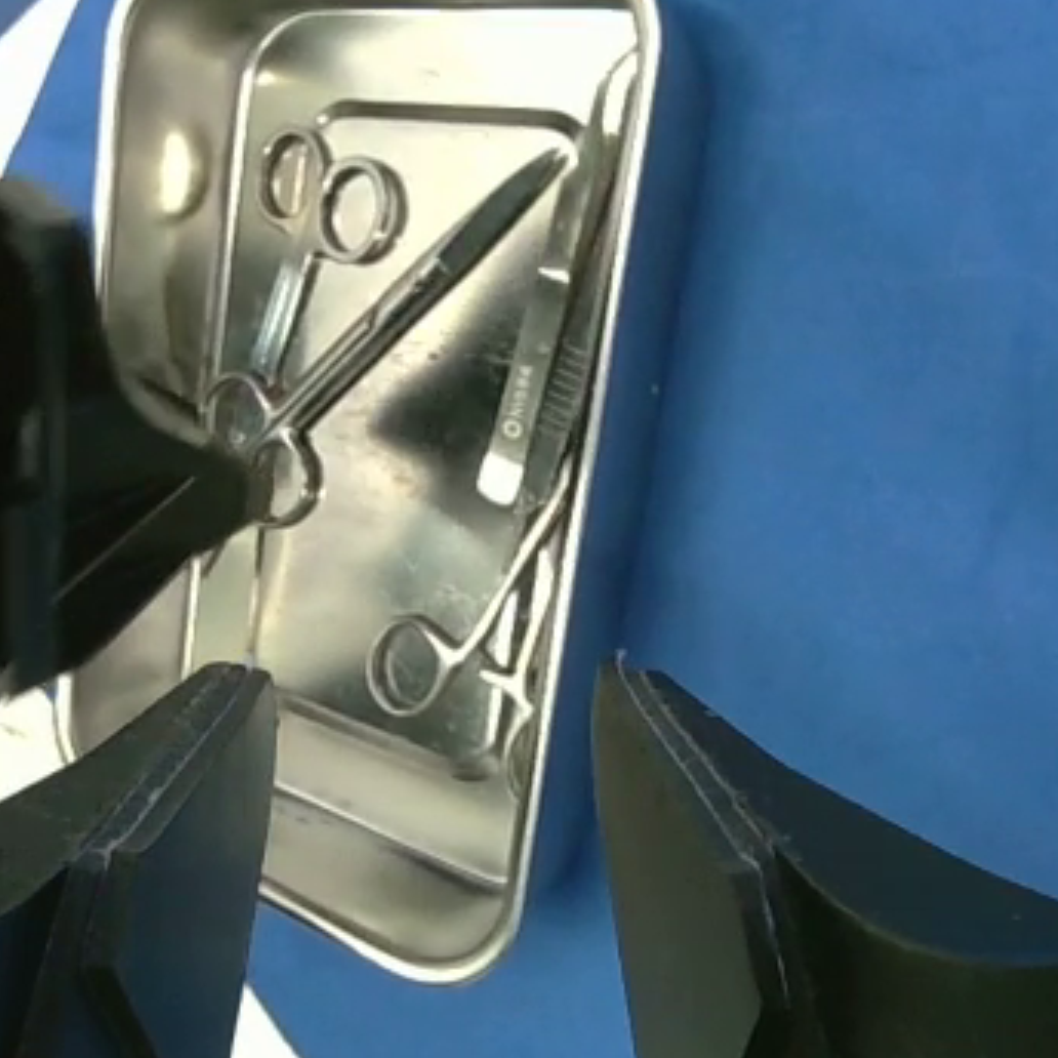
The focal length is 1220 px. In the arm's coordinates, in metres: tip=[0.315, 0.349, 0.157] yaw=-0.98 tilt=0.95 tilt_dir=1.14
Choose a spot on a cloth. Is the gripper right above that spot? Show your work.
Cloth: pixel (1038, 518)
Going straight down, the gripper lands at: (800, 554)
Gap right in the image ≈ 0.047 m
Gap up in the image ≈ 0.011 m
Image right, in the arm's axes = (cos(yaw), sin(yaw)) = (cos(-0.98), sin(-0.98)) = (0.557, -0.830)
Image up, in the arm's axes = (-sin(yaw), cos(yaw)) = (0.830, 0.557)
Move = gap right · image right + gap up · image up = 0.047 · (0.557, -0.830) + 0.011 · (0.830, 0.557) = (0.035, -0.033) m
Target = tip + move = (0.315, 0.349) + (0.035, -0.033) = (0.350, 0.316) m
Length of the move = √(0.035² + (-0.033)²) = 0.048 m
Lined up (within 0.02 m)? 0.048 ≥ 0.02, so no
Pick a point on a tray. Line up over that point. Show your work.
Tray: pixel (444, 50)
Going straight down, the gripper lands at: (800, 554)
Gap right in the image ≈ -0.096 m
Gap up in the image ≈ 0.121 m
Image right, in the arm's axes = (cos(yaw), sin(yaw)) = (cos(-0.98), sin(-0.98)) = (0.557, -0.830)
Image up, in the arm's axes = (-sin(yaw), cos(yaw)) = (0.830, 0.557)
Move = gap right · image right + gap up · image up = -0.096 · (0.557, -0.830) + 0.121 · (0.830, 0.557) = (0.047, 0.147) m
Target = tip + move = (0.315, 0.349) + (0.047, 0.147) = (0.362, 0.496) m
Length of the move = √(0.047² + 0.147²) = 0.154 m
Already lined up (within 0.02 m)? 0.154 ≥ 0.02, so no
